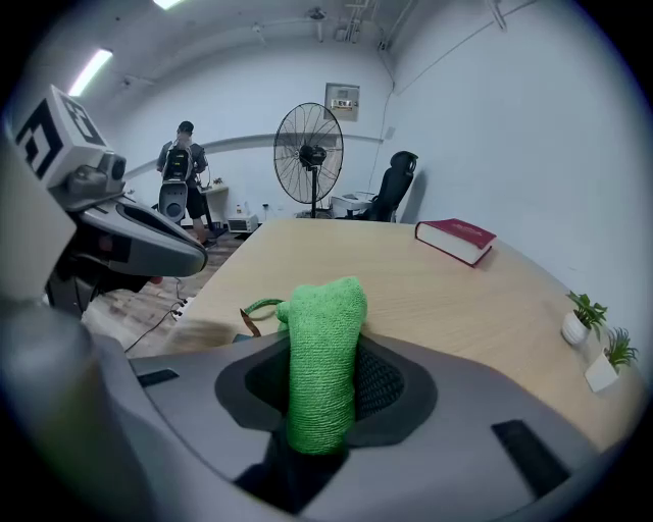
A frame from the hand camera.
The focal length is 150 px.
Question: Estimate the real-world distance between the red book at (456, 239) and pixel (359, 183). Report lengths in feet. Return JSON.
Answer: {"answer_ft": 7.0}

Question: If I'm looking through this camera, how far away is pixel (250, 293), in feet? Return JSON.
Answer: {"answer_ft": 0.6}

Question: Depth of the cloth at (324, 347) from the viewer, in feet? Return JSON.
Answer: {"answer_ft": 0.2}

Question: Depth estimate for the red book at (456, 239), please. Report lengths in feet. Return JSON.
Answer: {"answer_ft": 1.0}

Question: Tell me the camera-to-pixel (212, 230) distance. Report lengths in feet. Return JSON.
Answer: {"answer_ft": 7.6}

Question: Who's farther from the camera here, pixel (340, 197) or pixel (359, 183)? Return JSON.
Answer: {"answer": "pixel (359, 183)"}

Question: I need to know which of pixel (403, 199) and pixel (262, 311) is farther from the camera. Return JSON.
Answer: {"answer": "pixel (403, 199)"}

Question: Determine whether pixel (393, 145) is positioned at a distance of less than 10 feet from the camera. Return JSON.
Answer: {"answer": true}

